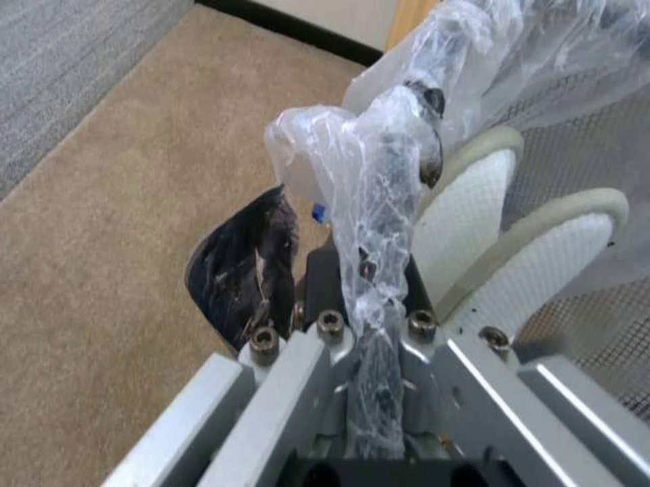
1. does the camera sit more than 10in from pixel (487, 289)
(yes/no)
no
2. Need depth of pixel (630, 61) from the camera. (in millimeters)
Approximately 131mm.
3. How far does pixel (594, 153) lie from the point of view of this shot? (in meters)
Roughly 0.155m from the viewpoint.
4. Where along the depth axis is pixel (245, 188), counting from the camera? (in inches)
23.4in from the camera.
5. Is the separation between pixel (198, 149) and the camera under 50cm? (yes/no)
no
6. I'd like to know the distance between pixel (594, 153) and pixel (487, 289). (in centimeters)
7.5cm or so.
